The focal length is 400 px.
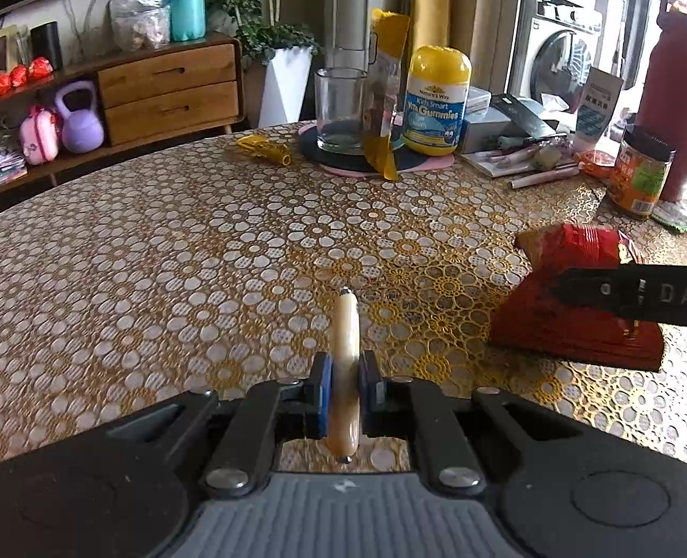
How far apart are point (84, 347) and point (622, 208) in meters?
0.479

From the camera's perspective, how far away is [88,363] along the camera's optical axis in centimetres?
18.9

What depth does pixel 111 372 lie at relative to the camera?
0.187 metres

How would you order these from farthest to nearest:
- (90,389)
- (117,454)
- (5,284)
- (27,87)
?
(27,87), (5,284), (90,389), (117,454)

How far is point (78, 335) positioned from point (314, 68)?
1.567 m

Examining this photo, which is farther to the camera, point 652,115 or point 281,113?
point 281,113

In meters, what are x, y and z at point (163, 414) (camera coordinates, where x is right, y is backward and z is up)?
(-0.041, -0.080, -0.031)

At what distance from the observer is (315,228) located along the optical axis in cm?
29.0

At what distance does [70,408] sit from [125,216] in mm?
185

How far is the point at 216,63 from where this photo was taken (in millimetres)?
1190

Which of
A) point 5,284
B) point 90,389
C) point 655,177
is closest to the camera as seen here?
point 90,389

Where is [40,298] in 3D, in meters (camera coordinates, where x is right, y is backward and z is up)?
(-0.216, -0.222, -0.016)

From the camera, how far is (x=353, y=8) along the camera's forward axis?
1.232m

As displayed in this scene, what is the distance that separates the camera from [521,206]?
1.080 feet

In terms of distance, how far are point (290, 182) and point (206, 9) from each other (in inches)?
53.55

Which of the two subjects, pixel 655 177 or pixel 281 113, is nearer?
pixel 655 177

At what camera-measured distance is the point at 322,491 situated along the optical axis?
58mm

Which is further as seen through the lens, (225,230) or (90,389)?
(225,230)

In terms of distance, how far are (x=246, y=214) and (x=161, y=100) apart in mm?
1181

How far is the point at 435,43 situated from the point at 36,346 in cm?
152.3

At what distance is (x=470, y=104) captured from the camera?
0.386 metres

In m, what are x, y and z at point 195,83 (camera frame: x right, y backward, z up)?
(-0.521, -1.196, 0.679)

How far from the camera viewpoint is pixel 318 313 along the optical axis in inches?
8.98
